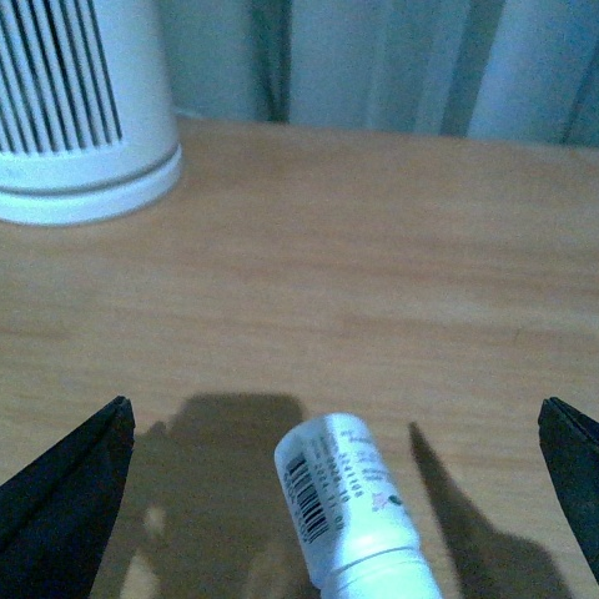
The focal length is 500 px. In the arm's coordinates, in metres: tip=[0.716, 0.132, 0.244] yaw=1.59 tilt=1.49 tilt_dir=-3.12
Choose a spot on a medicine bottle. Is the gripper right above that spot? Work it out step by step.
Medicine bottle: pixel (343, 508)
Going straight down, the gripper lands at: (325, 506)
Offset right in the picture ~ 0.004 m
Offset up in the picture ~ -0.001 m
Picture right, in the arm's axes = (cos(yaw), sin(yaw)) = (cos(1.59), sin(1.59)) = (-0.019, 1.000)
Picture up, in the arm's axes = (-sin(yaw), cos(yaw)) = (-1.000, -0.019)
Move = offset right * picture right + offset up * picture up = 0.004 * (-0.019, 1.000) + (-0.001) * (-1.000, -0.019) = (0.001, 0.004) m
New position = tip + move = (0.716, 0.132) + (0.001, 0.004) = (0.717, 0.136) m
Length of the move = sqrt(0.001**2 + 0.004**2) = 0.004 m
Lined up (within 0.02 m)? 0.004 < 0.02, so yes
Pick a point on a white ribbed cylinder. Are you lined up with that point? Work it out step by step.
White ribbed cylinder: pixel (48, 100)
Going straight down, the gripper lands at: (325, 506)
Offset right in the picture ~ -0.121 m
Offset up in the picture ~ 0.166 m
Picture right, in the arm's axes = (cos(yaw), sin(yaw)) = (cos(1.59), sin(1.59)) = (-0.019, 1.000)
Picture up, in the arm's axes = (-sin(yaw), cos(yaw)) = (-1.000, -0.019)
Move = offset right * picture right + offset up * picture up = -0.121 * (-0.019, 1.000) + 0.166 * (-1.000, -0.019) = (-0.164, -0.124) m
New position = tip + move = (0.716, 0.132) + (-0.164, -0.124) = (0.552, 0.008) m
Length of the move = sqrt((-0.164)**2 + (-0.124)**2) = 0.206 m
Lined up (within 0.02 m)? 0.206 >= 0.02, so no
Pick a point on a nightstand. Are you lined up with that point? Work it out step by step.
Nightstand: pixel (417, 250)
Going straight down, the gripper lands at: (325, 506)
Offset right in the picture ~ 0.054 m
Offset up in the picture ~ 0.154 m
Picture right, in the arm's axes = (cos(yaw), sin(yaw)) = (cos(1.59), sin(1.59)) = (-0.019, 1.000)
Picture up, in the arm's axes = (-sin(yaw), cos(yaw)) = (-1.000, -0.019)
Move = offset right * picture right + offset up * picture up = 0.054 * (-0.019, 1.000) + 0.154 * (-1.000, -0.019) = (-0.155, 0.051) m
New position = tip + move = (0.716, 0.132) + (-0.155, 0.051) = (0.561, 0.183) m
Length of the move = sqrt((-0.155)**2 + 0.051**2) = 0.163 m
Lined up (within 0.02 m)? 0.163 >= 0.02, so no
